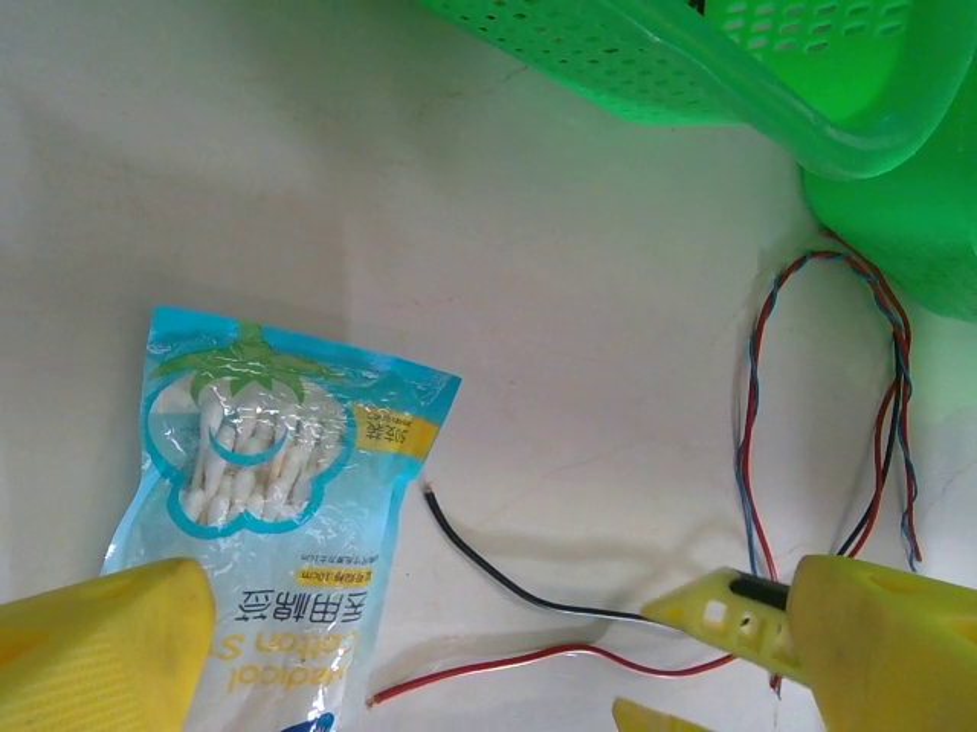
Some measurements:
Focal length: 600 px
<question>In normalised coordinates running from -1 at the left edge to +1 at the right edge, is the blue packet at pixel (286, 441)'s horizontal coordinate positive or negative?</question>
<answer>negative</answer>
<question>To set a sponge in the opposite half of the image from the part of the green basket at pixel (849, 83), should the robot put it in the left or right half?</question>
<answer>left</answer>
